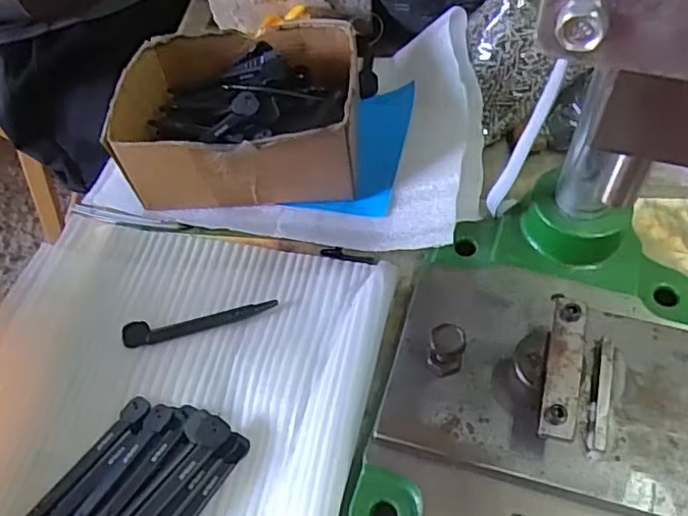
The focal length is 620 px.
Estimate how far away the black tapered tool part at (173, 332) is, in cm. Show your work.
Edges: (121, 334), (275, 306)
True size ≈ 10.1 cm
Size in pixels = √((275 − 121)² + (334 − 306)²) = 157 px
Distance from the camera = focal length × true size ÷ size in pixels = 620 × 10.1 ÷ 157 = 39.9 cm
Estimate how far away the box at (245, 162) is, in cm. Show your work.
Edges: (106, 116), (356, 116)
True size ≈ 18.3 cm
Size in pixels = 356 − 106 = 250 px
Distance from the camera = focal length × true size ÷ size in pixels = 620 × 18.3 ÷ 250 = 45.4 cm
